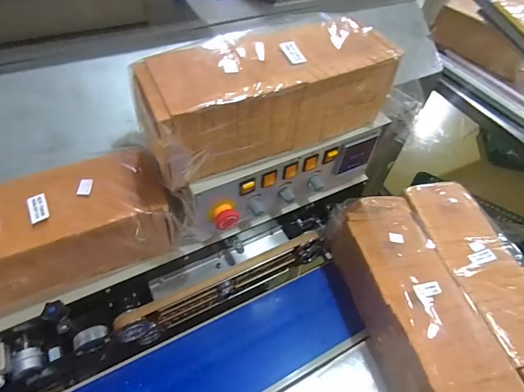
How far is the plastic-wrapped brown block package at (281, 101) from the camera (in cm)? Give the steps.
Opposite edges: (141, 129), (399, 49)
Real size ≈ 38.0 cm
Size in the image = √((399 - 141)² + (129 - 49)²) = 270 px
Focal length ≈ 350 px
Depth = focal length · real size / size in the image = 350 · 38.0 / 270 = 49.3 cm
